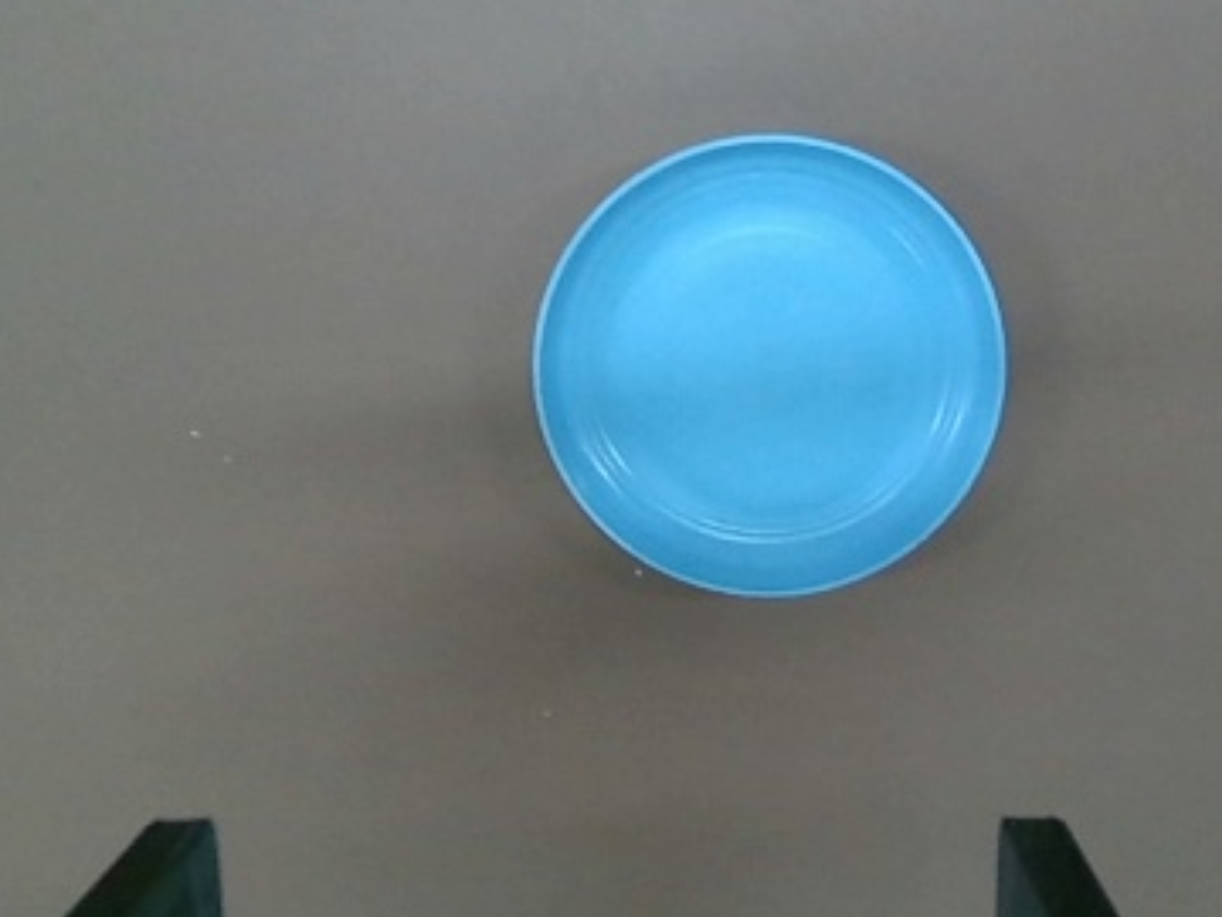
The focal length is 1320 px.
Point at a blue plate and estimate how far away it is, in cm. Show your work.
Pixel: (772, 327)
Edges: (534, 366), (1003, 366)
Size in the image = 1003 - 534 = 469 px
True size ≈ 19.7 cm
Distance from the camera = focal length * true size / size in the image = 1320 * 19.7 / 469 = 55.4 cm
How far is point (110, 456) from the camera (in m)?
0.583
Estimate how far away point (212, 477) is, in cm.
58.5
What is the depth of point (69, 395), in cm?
57.8
